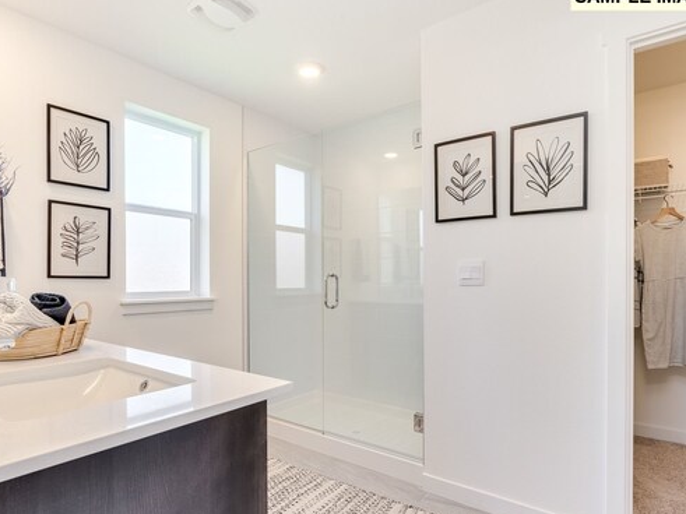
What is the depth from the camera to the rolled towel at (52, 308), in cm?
170.4
